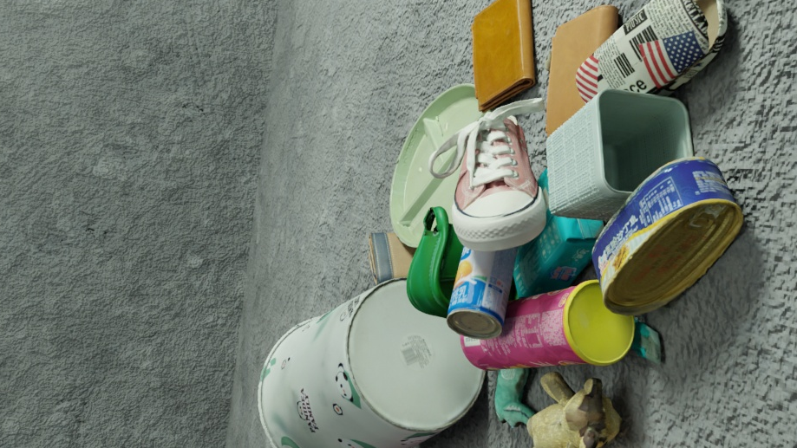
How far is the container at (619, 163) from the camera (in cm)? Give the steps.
Opposite edges: (549, 209), (685, 105)
Real size parallel to the image plane ≈ 14.9 cm
Size in pixels = √((685 - 549)² + (209 - 105)²) = 171 px
Focal length ≈ 800 px
Depth = focal length · real size / size in pixels = 800 · 14.9 / 171 = 69.7 cm
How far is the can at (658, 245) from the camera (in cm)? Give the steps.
Opposite edges: (723, 177), (603, 299)
Real size parallel to the image plane ≈ 13.5 cm
Size in pixels = √((723 - 603)² + (299 - 177)²) = 171 px
Depth = focal length · real size / size in pixels = 800 · 13.5 / 171 = 63.2 cm
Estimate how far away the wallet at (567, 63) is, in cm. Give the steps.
Opposite edges: (603, 5), (547, 135)
Real size parallel to the image plane ≈ 14.5 cm
Size in pixels = √((603 - 547)² + (135 - 5)²) = 142 px
Depth = focal length · real size / size in pixels = 800 · 14.5 / 142 = 81.7 cm
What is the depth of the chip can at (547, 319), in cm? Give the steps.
Opposite edges: (461, 337), (634, 330)
Real size parallel to the image plane ≈ 16.5 cm
Size in pixels = √((634 - 461)² + (337 - 330)²) = 173 px
Depth = focal length · real size / size in pixels = 800 · 16.5 / 173 = 76.3 cm
